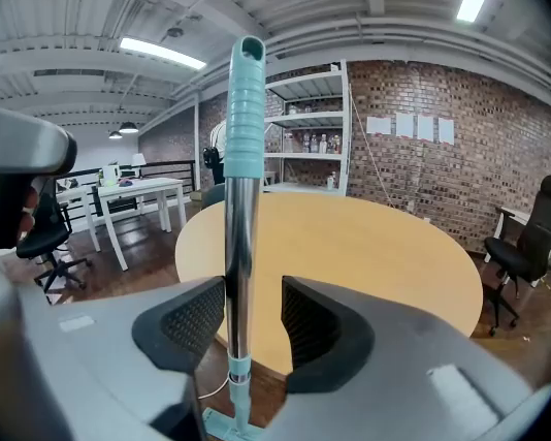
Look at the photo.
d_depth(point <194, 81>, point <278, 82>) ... 0.68 m
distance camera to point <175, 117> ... 3.24 m
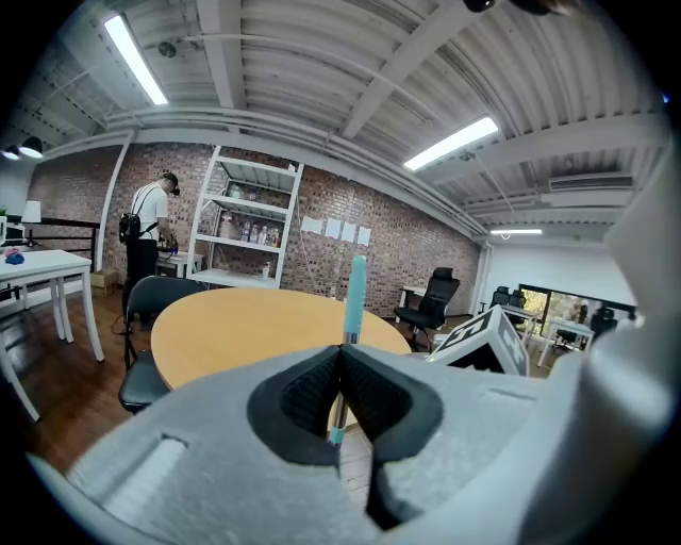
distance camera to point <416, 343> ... 1.89 m
